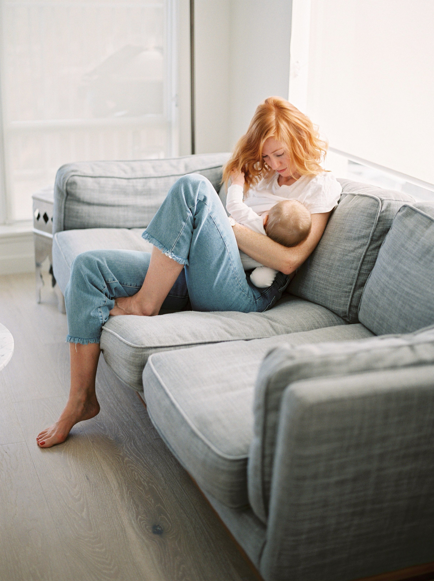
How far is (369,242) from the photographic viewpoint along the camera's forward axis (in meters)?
1.75

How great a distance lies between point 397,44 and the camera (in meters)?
2.19

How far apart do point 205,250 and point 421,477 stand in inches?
35.0

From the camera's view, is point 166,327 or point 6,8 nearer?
point 166,327

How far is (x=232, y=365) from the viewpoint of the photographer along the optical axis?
1447 mm

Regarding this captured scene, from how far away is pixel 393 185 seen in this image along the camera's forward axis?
8.68 feet

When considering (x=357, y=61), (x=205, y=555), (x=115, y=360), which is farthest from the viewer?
(x=357, y=61)

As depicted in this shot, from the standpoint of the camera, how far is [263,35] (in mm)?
3096

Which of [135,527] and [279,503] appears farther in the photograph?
[135,527]

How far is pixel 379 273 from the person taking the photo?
1.66 m

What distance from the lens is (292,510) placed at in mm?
1003

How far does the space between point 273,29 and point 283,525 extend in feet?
8.72

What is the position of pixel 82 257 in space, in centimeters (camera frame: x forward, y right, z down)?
(176, -42, -10)

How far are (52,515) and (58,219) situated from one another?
1448 mm

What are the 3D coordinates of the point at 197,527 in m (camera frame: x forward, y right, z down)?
(1.48, -0.05, 0.62)

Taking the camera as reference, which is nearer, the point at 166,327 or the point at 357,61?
the point at 166,327

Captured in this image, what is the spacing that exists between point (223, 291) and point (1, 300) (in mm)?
1715

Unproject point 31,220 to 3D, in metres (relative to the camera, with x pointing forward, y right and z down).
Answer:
(3.61, -1.18, -0.45)

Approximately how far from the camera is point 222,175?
8.05 ft

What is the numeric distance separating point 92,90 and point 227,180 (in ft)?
5.61

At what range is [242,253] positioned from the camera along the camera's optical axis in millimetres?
1885

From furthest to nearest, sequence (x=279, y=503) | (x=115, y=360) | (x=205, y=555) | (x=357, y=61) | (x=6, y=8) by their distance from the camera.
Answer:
(x=6, y=8), (x=357, y=61), (x=115, y=360), (x=205, y=555), (x=279, y=503)

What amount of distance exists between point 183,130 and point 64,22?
0.93 m
